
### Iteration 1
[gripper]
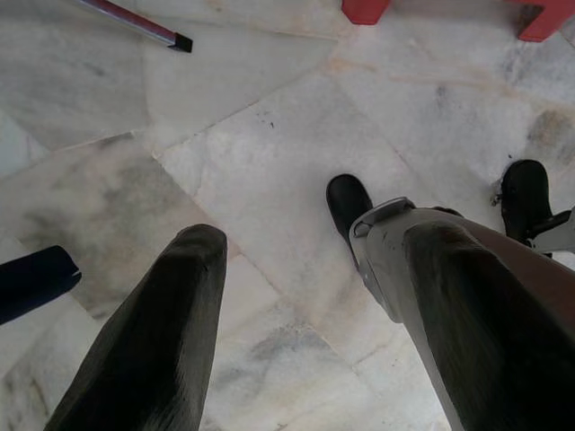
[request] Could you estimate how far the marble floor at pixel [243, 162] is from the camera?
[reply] 63.8 cm
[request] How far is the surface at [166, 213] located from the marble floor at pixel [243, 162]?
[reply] 16.6 cm
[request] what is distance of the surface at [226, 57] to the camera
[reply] 61.7 cm
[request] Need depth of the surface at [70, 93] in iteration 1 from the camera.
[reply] 64.2 cm

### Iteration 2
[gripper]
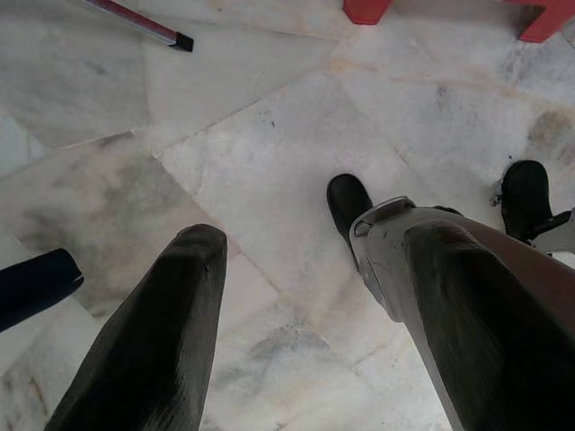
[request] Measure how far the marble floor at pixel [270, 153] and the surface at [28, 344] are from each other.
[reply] 60.4 cm
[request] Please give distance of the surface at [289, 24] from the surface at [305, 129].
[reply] 17.3 cm

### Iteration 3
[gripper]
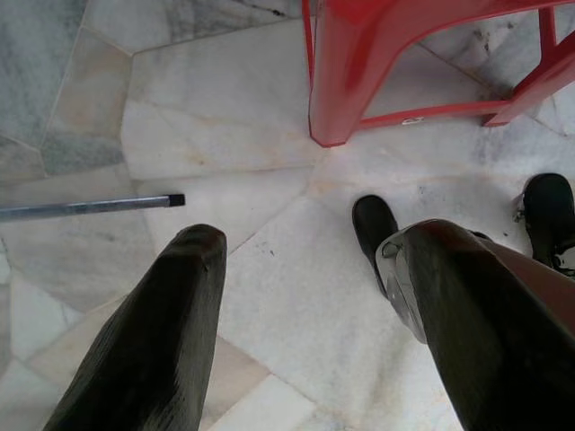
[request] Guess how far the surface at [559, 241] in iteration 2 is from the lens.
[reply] 53.4 cm
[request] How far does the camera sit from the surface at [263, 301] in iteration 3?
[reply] 68.2 cm
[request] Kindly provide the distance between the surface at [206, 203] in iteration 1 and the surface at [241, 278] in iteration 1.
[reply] 14.8 cm
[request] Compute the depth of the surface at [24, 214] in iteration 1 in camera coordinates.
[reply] 67.9 cm
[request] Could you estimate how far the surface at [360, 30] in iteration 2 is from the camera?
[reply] 60.3 cm
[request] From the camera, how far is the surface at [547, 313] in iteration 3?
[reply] 6.2 cm
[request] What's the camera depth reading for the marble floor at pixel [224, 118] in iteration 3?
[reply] 65.7 cm
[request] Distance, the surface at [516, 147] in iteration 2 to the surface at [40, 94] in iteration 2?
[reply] 83.4 cm
